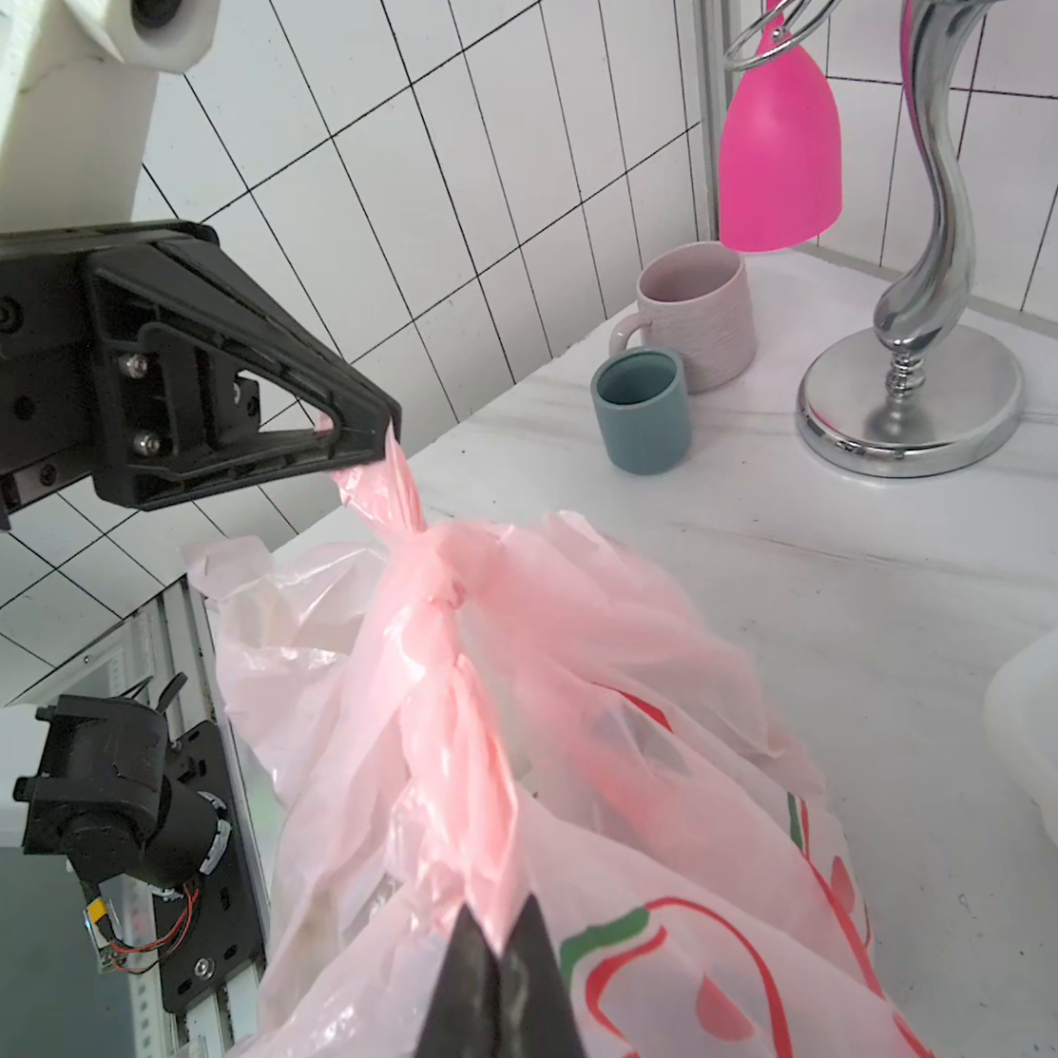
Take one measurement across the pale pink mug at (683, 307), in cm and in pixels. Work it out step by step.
Physical span ≈ 11.4 cm
Edges: (638, 287), (755, 340)
Span in the image = √((755 − 638)² + (340 − 287)²) = 128 px
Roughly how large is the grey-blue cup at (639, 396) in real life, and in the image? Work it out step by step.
Physical span ≈ 10.0 cm
Edges: (635, 349), (648, 474)
Span in the image = √((648 − 635)² + (474 − 349)²) = 126 px
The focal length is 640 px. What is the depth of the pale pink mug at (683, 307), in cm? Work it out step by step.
Depth = focal length × physical span ÷ span in the image = 640 × 11.4 ÷ 128 = 57.0 cm
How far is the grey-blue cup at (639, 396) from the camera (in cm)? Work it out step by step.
Depth = focal length × physical span ÷ span in the image = 640 × 10.0 ÷ 126 = 50.8 cm
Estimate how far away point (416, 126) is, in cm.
55.7
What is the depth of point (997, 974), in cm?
29.2
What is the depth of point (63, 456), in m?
0.179
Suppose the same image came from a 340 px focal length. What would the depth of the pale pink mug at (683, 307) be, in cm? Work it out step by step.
Depth = focal length × physical span ÷ span in the image = 340 × 11.4 ÷ 128 = 30.3 cm
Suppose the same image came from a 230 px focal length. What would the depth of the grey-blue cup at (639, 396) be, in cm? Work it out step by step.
Depth = focal length × physical span ÷ span in the image = 230 × 10.0 ÷ 126 = 18.3 cm
